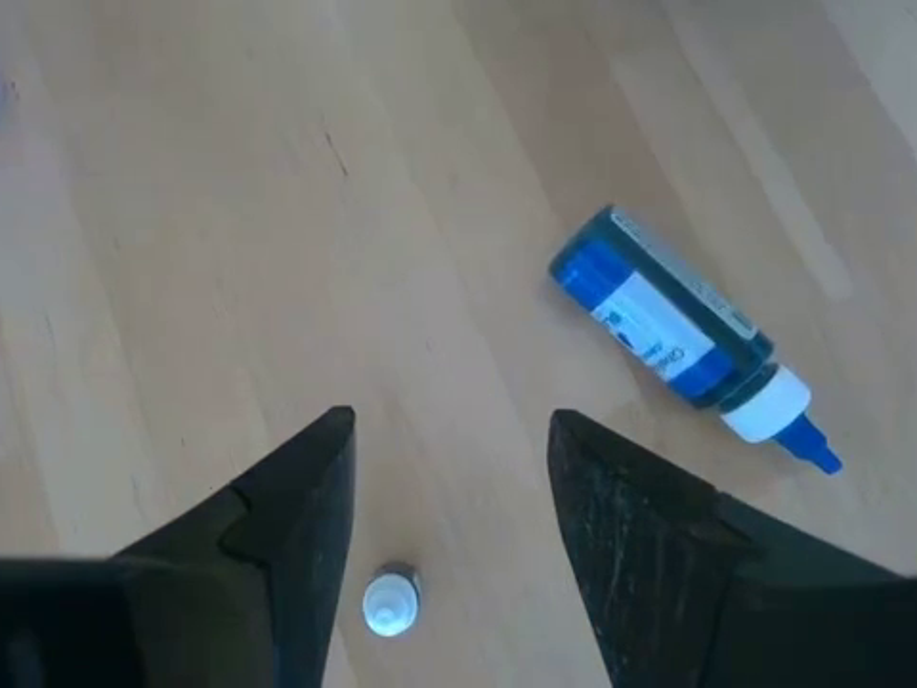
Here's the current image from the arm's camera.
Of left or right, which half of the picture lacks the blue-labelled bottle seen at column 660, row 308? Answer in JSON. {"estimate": "left"}
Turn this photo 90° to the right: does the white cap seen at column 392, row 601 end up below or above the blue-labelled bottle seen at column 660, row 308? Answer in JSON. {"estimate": "above"}
